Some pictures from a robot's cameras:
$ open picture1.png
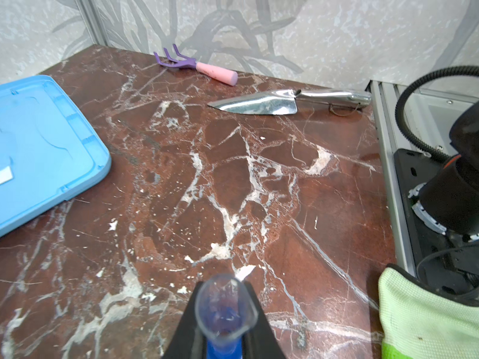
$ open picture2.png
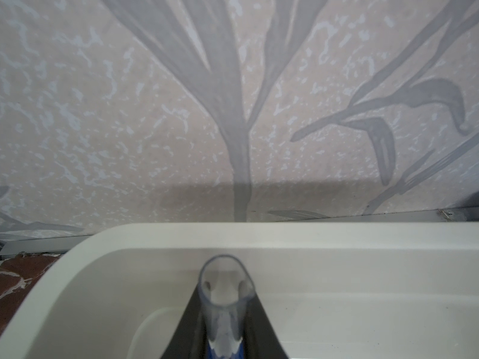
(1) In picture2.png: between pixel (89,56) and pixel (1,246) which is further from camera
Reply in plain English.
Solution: Of the pair pixel (89,56) and pixel (1,246), the one farther out is pixel (1,246).
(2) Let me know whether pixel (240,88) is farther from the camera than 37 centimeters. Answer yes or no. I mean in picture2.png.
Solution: no
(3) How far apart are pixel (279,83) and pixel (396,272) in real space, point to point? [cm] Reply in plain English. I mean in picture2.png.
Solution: A string stretched from pixel (279,83) to pixel (396,272) would measure 15.9 centimeters.
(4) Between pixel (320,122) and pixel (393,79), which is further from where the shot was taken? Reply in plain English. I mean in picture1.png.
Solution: Comparing how far pixel (393,79) and pixel (320,122) are from the camera, the farther is pixel (393,79).
